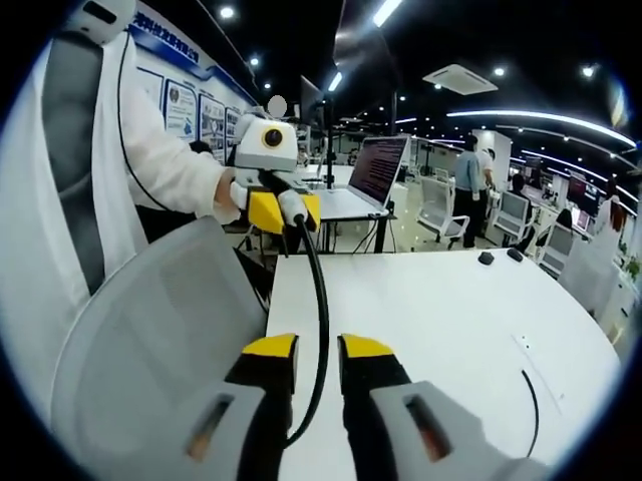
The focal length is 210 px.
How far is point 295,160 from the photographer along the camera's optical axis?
25.9 cm

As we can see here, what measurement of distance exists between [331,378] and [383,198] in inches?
19.94

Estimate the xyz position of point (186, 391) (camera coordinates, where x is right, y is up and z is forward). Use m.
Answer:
(-0.165, -0.183, 0.168)

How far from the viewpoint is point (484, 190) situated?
2.523 m

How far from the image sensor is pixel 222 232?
1.247 feet

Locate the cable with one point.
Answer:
(321,302)

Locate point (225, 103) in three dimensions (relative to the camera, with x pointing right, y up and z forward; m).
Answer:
(-1.593, 2.285, 2.683)

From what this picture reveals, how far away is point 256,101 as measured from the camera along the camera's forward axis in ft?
13.452

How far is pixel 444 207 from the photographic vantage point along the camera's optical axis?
188.1 centimetres

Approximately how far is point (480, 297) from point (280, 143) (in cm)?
63.7

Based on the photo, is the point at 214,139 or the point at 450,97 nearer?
the point at 214,139

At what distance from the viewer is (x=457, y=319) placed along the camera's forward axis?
0.408 m

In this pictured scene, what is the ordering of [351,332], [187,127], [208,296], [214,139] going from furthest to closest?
[214,139], [187,127], [351,332], [208,296]

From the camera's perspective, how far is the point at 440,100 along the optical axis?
3.470 m

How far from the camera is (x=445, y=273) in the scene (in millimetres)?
596

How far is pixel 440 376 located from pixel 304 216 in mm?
368

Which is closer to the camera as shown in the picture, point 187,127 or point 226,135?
point 187,127

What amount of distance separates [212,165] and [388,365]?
348 mm
